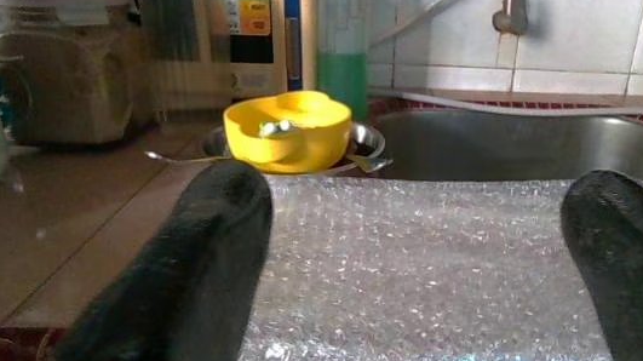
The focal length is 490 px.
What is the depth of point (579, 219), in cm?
9.6
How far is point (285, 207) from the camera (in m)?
0.342
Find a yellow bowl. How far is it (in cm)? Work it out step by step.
Location: (314, 147)
Opposite edges: (225, 132), (349, 132)
Span in the image = 349 - 225 = 124 px
True span: about 9.9 cm
Distance from the camera = focal length * true span / span in the image = 490 * 9.9 / 124 = 39.1 cm
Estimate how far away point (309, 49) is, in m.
0.564
